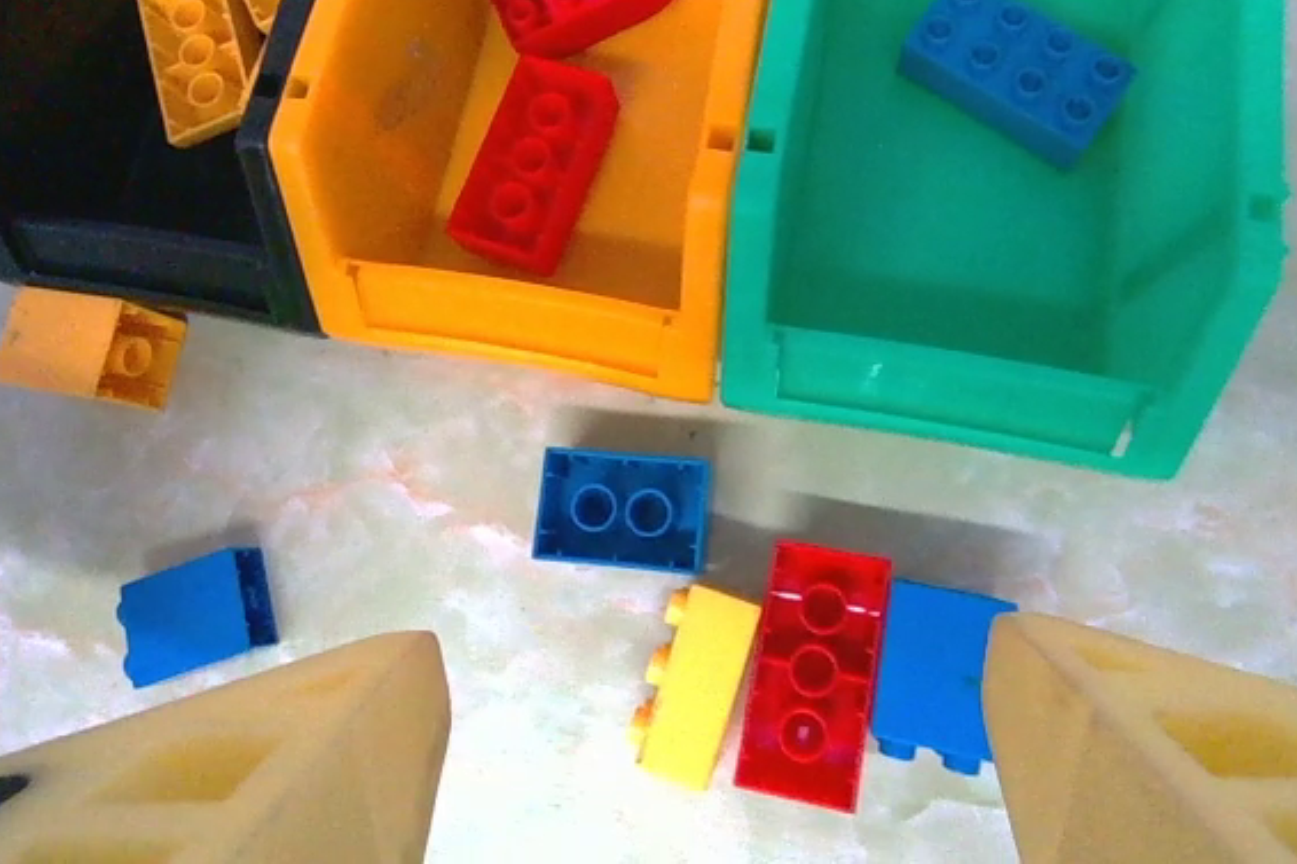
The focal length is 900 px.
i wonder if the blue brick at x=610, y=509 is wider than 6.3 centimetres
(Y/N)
N
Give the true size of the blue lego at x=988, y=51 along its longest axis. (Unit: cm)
around 6 centimetres
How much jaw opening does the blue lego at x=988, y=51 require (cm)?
Best guess: 4 centimetres.
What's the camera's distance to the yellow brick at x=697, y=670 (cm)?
23 centimetres, roughly.
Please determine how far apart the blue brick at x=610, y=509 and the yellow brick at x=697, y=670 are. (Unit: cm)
Around 5 centimetres, point to point.
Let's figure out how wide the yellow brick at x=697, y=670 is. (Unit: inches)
Looks like 1 inch.
